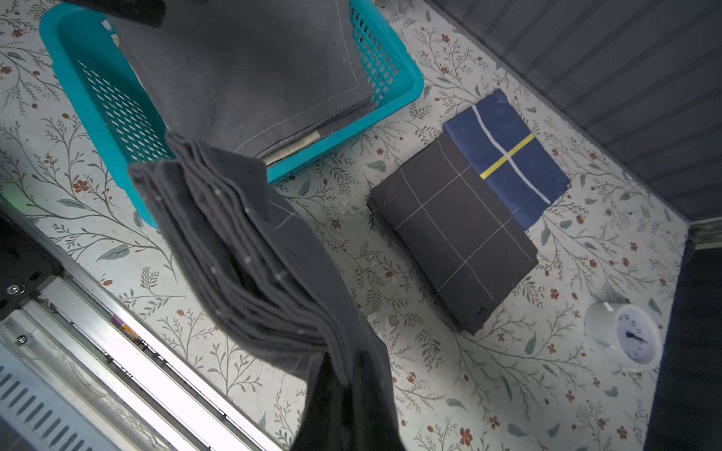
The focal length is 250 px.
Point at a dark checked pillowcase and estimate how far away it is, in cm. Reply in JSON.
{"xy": [434, 204], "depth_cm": 38.3}
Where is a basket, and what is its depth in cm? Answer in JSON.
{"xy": [114, 107], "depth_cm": 27.2}
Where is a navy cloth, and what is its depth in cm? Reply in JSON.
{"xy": [507, 129], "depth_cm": 45.3}
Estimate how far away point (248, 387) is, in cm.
29.5
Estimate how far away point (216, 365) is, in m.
0.30
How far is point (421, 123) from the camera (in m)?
0.44
